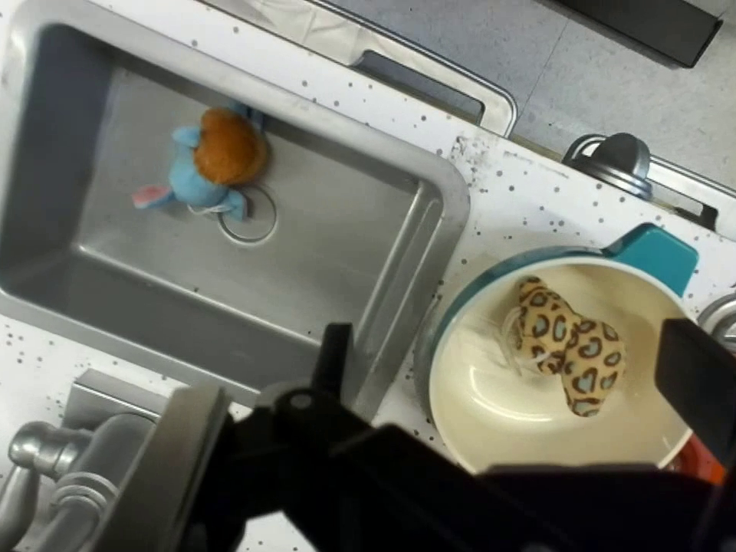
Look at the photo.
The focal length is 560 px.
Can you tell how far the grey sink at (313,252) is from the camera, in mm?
About 392 mm.
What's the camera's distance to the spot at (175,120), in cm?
About 37.5 cm.
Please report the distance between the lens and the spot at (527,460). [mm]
About 294 mm.
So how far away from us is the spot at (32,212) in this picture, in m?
About 0.359 m.
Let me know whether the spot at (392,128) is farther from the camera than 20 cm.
Yes.
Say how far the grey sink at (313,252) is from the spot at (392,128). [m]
About 0.126 m.
